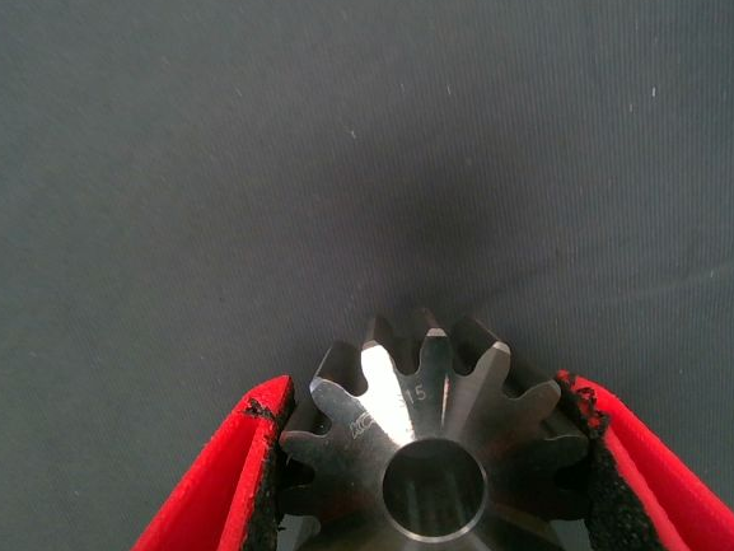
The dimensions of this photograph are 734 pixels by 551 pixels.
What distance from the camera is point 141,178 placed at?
5.06 inches

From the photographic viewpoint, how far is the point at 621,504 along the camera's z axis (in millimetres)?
69

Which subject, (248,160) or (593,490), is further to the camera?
(248,160)

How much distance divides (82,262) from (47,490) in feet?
0.249

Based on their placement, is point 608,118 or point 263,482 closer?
point 263,482

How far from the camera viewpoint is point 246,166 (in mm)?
128

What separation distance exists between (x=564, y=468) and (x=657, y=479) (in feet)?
0.046

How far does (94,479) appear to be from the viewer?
15.5cm

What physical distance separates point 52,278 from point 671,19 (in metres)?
0.179

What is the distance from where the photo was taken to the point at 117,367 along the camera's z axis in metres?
0.144

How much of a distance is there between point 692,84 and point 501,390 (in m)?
0.109

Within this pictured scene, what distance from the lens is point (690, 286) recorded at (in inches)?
5.57

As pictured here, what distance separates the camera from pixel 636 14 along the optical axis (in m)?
0.121

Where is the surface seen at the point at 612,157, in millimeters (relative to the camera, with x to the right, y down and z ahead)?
(67, -32, 130)

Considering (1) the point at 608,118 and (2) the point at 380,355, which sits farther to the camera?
(1) the point at 608,118

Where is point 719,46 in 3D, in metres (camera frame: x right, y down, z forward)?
(0.094, -0.061, 0.124)

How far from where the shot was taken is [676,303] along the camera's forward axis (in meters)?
0.142
